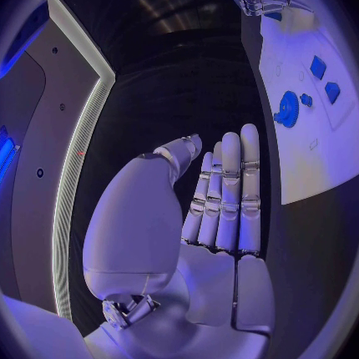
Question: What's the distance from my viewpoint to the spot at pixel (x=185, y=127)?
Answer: Around 798 millimetres

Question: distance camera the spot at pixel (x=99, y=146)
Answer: Around 1081 millimetres

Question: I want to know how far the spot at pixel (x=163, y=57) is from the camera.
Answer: Around 1039 millimetres

